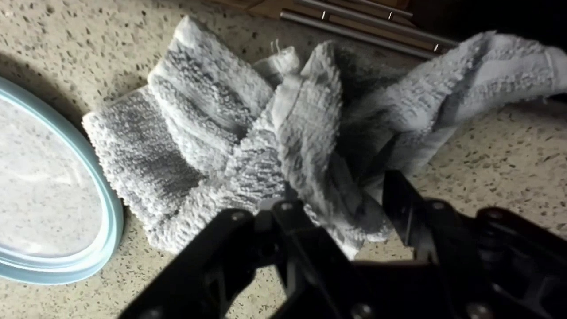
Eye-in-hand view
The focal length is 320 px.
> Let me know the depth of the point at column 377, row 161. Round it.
About 17 centimetres from the camera.
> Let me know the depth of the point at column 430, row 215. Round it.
About 12 centimetres from the camera.
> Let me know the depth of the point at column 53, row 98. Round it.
About 20 centimetres from the camera.
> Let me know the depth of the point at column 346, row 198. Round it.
About 16 centimetres from the camera.
